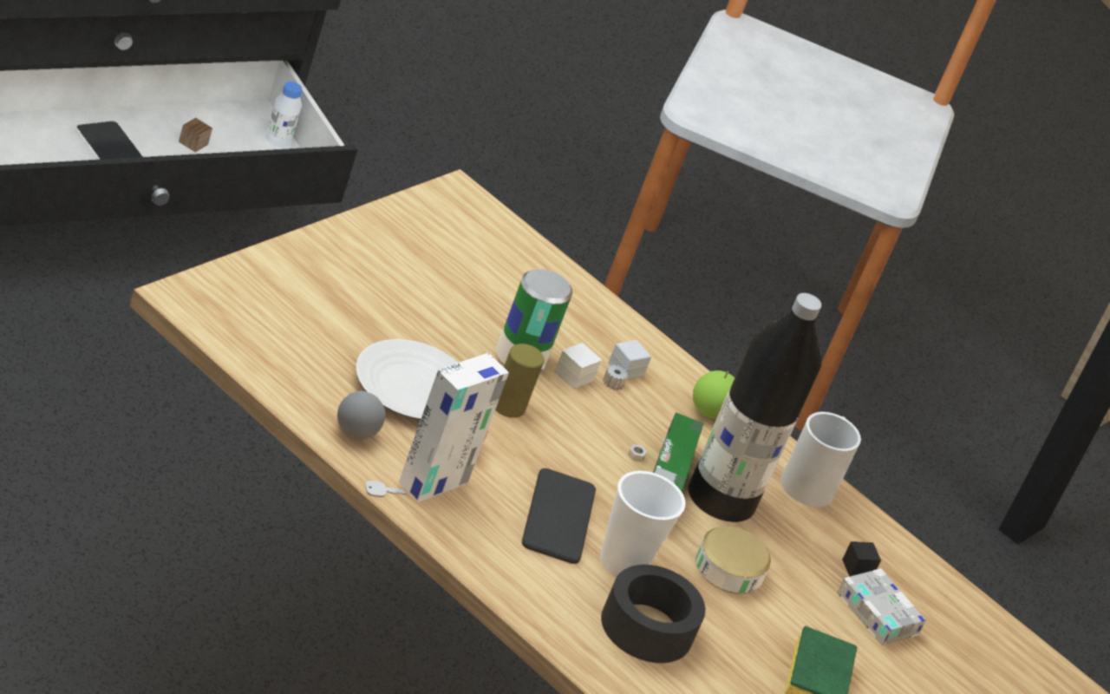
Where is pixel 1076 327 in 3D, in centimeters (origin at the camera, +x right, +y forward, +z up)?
(96.3, 516.6, 3.6)

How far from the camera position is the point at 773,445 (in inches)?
130.48

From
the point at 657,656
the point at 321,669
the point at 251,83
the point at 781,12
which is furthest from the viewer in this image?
the point at 781,12

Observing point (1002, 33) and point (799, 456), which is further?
point (1002, 33)

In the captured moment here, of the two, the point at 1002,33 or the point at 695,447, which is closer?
the point at 695,447

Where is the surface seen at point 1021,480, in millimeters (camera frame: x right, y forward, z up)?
(790, 4741, -226)

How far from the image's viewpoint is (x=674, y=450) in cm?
338.4

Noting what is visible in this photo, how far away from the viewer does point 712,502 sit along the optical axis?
11.058ft

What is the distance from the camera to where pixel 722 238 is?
5048mm

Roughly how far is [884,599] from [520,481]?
45.4cm

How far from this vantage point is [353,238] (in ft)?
11.834

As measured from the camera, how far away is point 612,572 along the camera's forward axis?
3.242 metres

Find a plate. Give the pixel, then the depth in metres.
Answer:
(401, 373), 3.412 metres

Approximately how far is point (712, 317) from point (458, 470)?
1644mm

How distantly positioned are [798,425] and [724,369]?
168 millimetres

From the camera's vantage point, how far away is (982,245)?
5.291m

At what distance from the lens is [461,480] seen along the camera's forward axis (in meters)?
3.277

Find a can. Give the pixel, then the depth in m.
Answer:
(536, 313), 3.429 m

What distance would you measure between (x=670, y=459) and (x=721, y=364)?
1386mm
